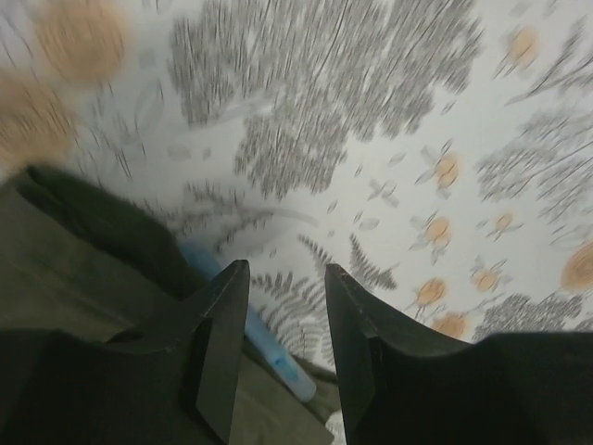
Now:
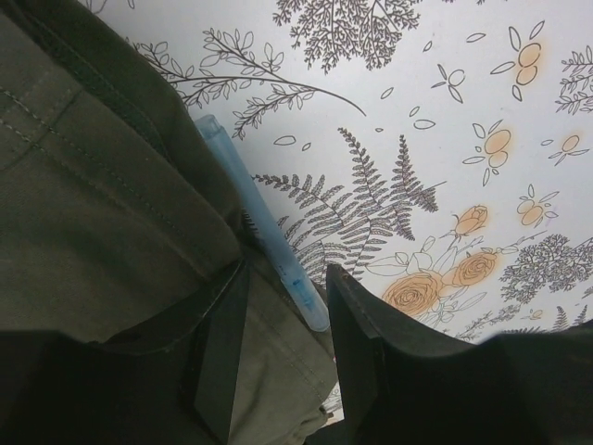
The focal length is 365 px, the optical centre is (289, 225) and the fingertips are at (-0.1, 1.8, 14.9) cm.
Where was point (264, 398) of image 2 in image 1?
out of view
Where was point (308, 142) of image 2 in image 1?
[273, 250]
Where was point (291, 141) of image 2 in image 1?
[260, 251]
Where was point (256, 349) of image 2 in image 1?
[250, 422]
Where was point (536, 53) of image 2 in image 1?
[450, 163]
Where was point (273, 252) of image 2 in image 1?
[256, 337]
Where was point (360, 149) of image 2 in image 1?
[318, 250]
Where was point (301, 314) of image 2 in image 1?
[288, 387]
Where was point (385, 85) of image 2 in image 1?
[329, 203]
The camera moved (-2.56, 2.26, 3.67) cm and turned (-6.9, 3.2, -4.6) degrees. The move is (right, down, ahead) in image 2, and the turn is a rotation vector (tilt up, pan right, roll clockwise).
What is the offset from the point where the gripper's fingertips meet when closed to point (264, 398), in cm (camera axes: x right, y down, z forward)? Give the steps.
Same point in image 1: out of view, so can't triangulate
Depth by eye ≈ 19.2 cm
Right of the camera = (x - centre x) × depth / focal length = (264 - 289) × 19.2 / 365 = -1.3 cm
Down from the camera = (y - centre y) × depth / focal length = (398 - 225) × 19.2 / 365 = 9.1 cm
From the fingertips = (right, down, depth) - fingertips = (-1.3, 9.1, 19.2) - (-0.1, 1.8, 14.9) = (-1.2, 7.3, 4.3) cm
Would the fingertips close on that exact spot? no
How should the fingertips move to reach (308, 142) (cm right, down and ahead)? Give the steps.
Same point in image 1: (273, 250)
Lens distortion: small
Without the rotation = (273, 250) rotated by (6.9, -3.2, 4.6) degrees = (252, 204)
Parallax in y = 204 - 142 = 62 px
Pixels from centre = 204 - 225 = -21 px
Depth = (focal length × move down - pixels from centre × move ahead) / parallax = (365 × 2.26 - (-21) × 3.67) / 62 = (824.9 - (-77.07)) / 62 = 901.97 / 62 = 14.5 cm
Right of the camera = (x - centre x) × depth / focal length = (308 - 289) × 14.5 / 365 = 0.8 cm
Down from the camera = (y - centre y) × depth / focal length = (142 - 225) × 14.5 / 365 = -3.3 cm
From the fingertips = (right, down, depth) - fingertips = (0.8, -3.3, 14.5) - (-0.1, 1.8, 14.9) = (0.9, -5.1, -0.4) cm
Would the fingertips close on that exact spot? no
